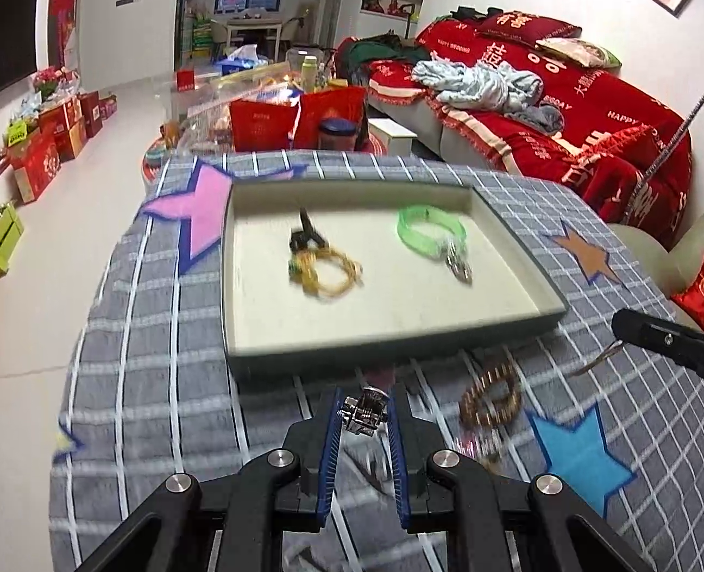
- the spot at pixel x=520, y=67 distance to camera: 1.573 m
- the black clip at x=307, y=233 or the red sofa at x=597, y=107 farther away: The red sofa
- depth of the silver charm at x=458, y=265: 0.313 m
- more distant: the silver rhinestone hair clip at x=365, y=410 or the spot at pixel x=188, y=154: The spot at pixel x=188, y=154
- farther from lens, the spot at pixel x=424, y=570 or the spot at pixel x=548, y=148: The spot at pixel x=548, y=148
